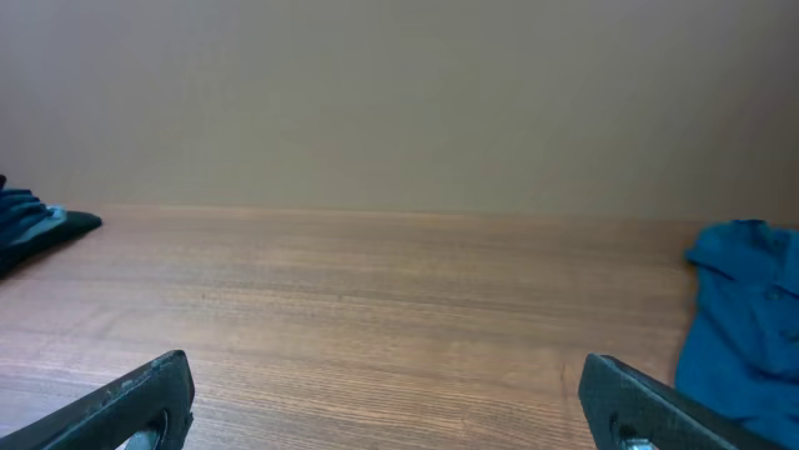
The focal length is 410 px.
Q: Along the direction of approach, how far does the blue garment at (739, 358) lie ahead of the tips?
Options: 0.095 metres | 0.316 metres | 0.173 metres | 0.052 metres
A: 0.173 metres
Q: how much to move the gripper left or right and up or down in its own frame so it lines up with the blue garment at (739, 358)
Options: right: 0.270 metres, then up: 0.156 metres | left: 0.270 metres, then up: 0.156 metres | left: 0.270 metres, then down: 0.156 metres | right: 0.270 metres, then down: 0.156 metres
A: right: 0.270 metres, then down: 0.156 metres
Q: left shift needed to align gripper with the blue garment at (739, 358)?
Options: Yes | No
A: No
